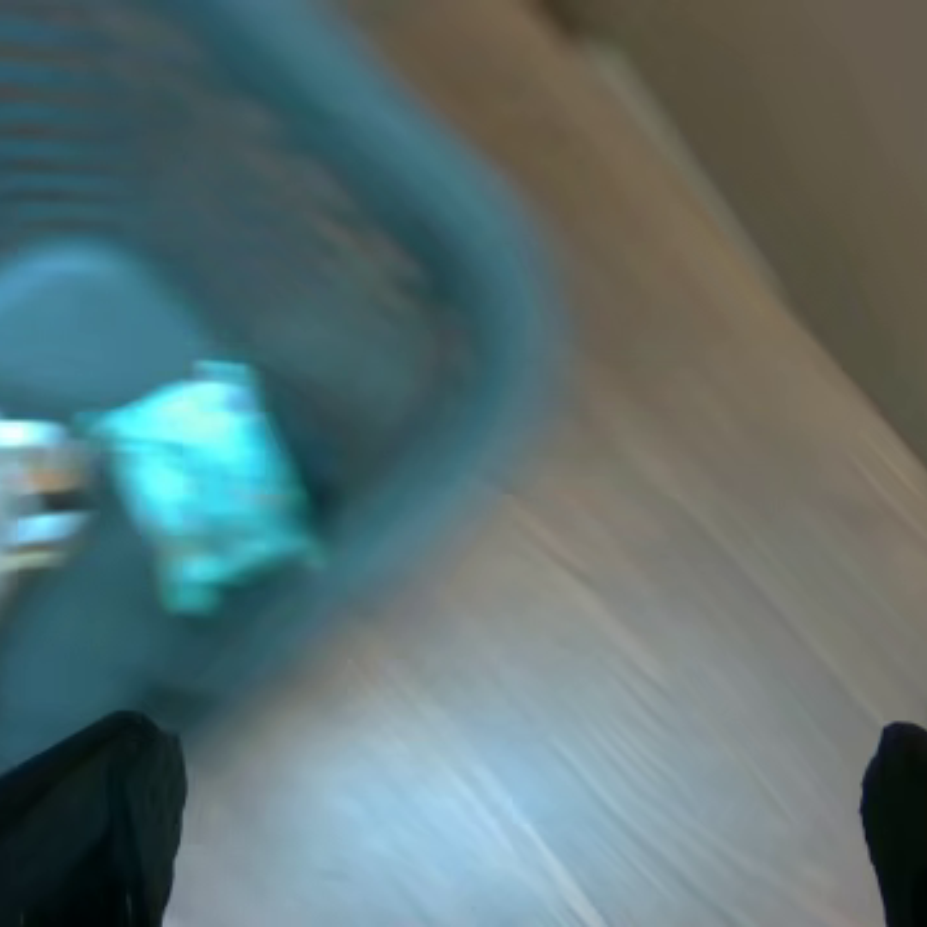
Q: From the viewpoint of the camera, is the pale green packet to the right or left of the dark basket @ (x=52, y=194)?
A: Right
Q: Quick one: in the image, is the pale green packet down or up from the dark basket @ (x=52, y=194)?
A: Down
